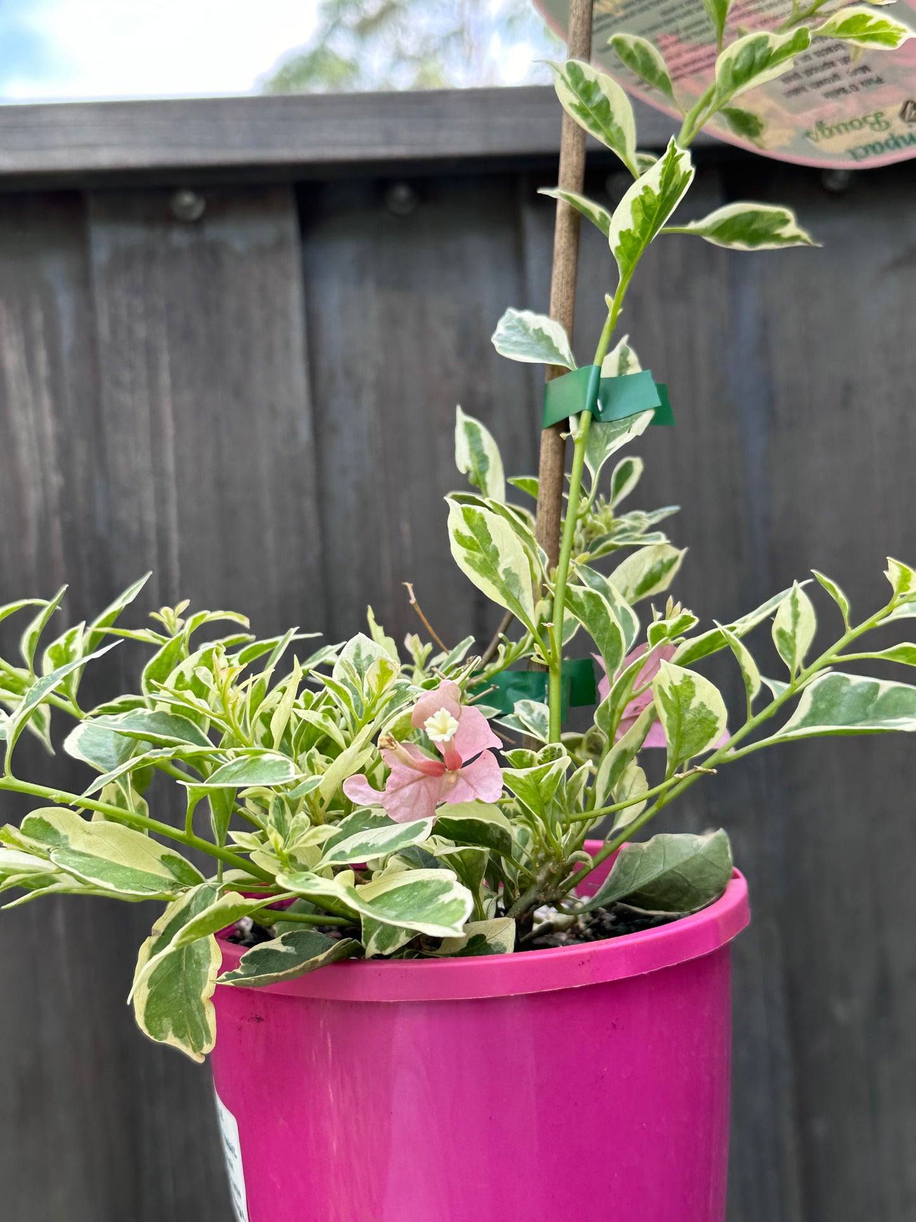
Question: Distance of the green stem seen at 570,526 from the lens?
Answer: Approximately 0.476 m.

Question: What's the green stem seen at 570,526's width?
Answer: Approximately 0.004 m.

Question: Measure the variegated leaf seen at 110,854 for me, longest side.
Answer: Approximately 0.058 m.

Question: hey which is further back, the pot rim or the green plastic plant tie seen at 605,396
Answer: The green plastic plant tie.

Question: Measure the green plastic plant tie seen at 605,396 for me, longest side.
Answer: Approximately 0.045 m.

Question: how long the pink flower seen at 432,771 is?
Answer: Approximately 0.047 m.

